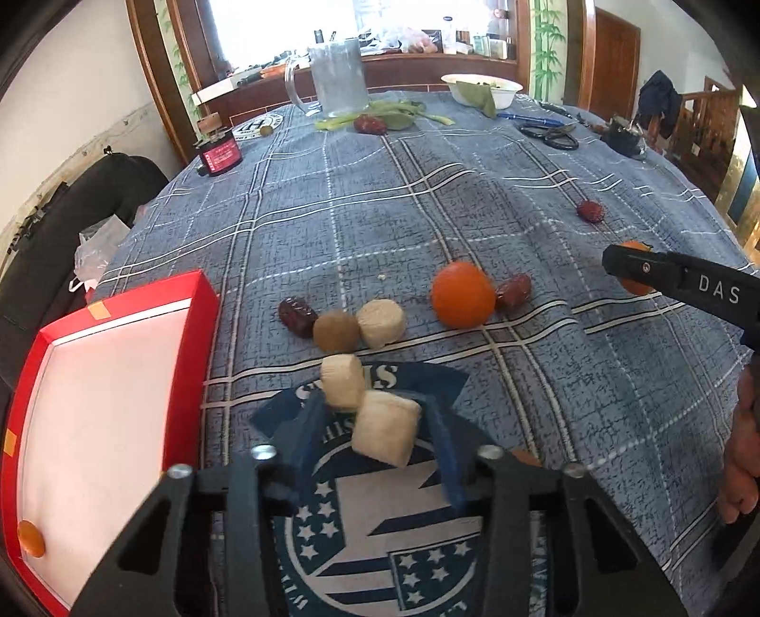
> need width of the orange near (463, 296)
3.0 cm
